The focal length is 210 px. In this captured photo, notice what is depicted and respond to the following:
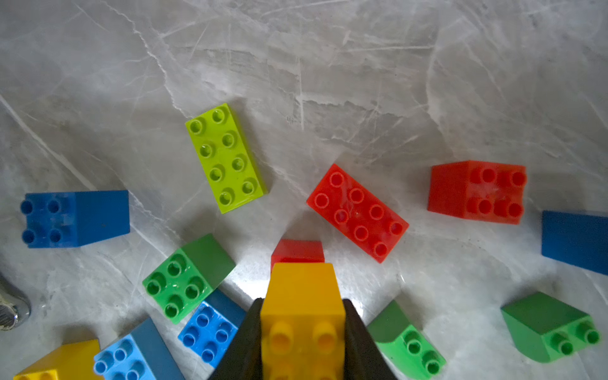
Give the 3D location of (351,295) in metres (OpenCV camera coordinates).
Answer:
(0.037, 0.075, 0.163)

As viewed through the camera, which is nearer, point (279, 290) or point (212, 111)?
point (279, 290)

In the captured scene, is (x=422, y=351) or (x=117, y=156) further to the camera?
(x=117, y=156)

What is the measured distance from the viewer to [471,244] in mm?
159

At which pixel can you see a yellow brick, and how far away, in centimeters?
[300, 283], 9.9 centimeters

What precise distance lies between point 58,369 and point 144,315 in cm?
5.0

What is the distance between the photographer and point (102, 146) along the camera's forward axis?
166mm

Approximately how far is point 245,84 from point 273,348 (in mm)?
157

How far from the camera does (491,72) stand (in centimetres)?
15.6

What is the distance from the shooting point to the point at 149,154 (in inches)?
6.50

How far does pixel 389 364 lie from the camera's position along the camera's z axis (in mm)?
162

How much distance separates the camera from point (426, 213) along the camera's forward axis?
160mm

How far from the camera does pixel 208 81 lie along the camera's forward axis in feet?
0.534

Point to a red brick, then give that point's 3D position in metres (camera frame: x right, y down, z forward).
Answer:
(296, 251), at (-0.004, 0.038, 0.141)

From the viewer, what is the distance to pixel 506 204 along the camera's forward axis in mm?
118

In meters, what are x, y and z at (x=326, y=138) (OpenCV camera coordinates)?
(0.018, -0.035, 0.161)

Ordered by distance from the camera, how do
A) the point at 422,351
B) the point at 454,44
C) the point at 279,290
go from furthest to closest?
the point at 454,44
the point at 422,351
the point at 279,290

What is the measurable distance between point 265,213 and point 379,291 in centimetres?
10.3

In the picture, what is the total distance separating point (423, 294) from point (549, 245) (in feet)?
0.307
